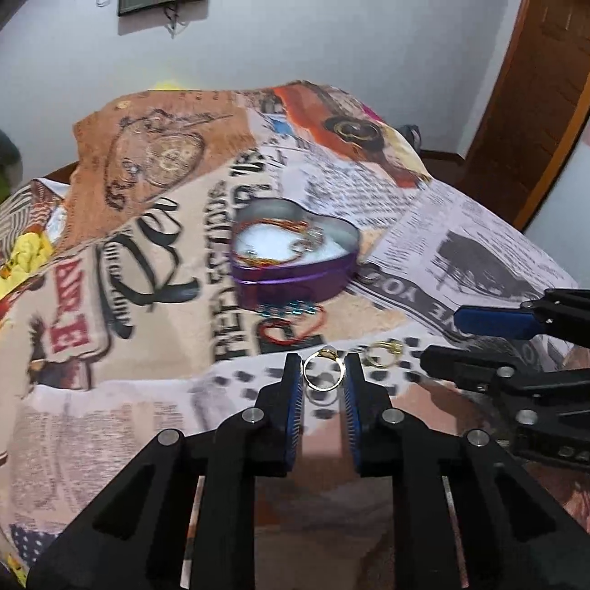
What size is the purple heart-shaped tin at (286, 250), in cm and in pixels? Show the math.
Actual size ≈ 9.1 cm
Opposite edges: (229, 257), (359, 242)
Size in the image = √((359 − 229)² + (257 − 242)²) = 131 px
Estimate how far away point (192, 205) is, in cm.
26.7
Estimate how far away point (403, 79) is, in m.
1.254
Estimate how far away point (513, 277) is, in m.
0.239
